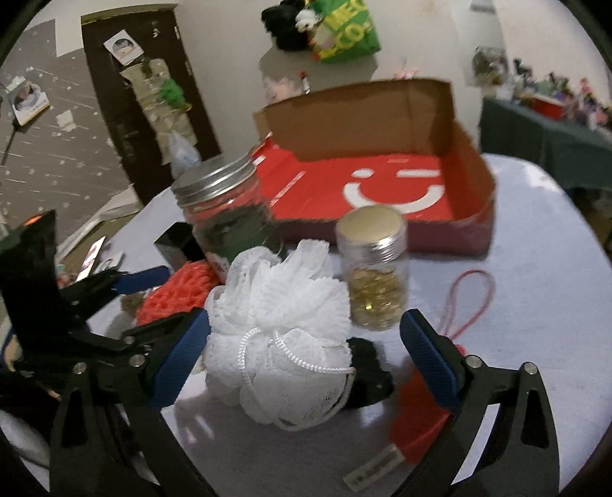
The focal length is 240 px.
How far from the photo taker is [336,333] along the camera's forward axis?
10.6 cm

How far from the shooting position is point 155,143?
44.27 inches

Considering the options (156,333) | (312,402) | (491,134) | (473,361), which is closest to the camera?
(473,361)

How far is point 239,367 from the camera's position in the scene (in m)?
0.10

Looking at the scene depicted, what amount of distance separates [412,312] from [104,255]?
0.59m

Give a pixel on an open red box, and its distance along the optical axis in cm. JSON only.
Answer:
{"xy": [383, 184], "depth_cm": 29.6}

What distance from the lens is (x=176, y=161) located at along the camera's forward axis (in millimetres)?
1205

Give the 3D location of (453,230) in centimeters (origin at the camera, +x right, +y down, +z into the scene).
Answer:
(11.3, -1.0, 15.2)

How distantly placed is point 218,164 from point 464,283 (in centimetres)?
19.1

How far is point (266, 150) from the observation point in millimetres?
428

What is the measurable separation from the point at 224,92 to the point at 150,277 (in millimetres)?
1606

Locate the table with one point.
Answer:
[536,229]

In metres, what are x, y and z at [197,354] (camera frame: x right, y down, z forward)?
(-0.048, 0.050, 0.091)

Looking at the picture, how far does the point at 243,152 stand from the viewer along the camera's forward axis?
5.35 inches

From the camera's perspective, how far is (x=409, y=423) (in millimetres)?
87

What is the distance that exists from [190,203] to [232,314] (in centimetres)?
6.6

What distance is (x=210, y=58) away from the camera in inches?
44.94

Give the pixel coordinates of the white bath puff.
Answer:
(279, 337)

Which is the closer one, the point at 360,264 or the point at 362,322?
the point at 360,264

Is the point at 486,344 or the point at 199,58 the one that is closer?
the point at 486,344
